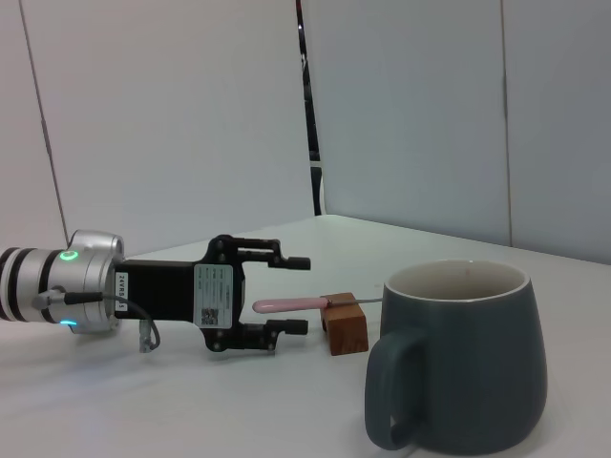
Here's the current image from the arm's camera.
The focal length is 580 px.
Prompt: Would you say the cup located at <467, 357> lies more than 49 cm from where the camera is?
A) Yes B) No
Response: B

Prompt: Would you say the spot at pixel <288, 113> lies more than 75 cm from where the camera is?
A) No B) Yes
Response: B

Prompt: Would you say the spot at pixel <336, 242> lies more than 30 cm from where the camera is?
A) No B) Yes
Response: B

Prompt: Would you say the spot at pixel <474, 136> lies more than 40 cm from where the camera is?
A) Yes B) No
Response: A

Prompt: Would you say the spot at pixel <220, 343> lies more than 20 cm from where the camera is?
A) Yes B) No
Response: A

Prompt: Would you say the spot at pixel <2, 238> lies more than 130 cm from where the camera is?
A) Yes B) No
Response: B

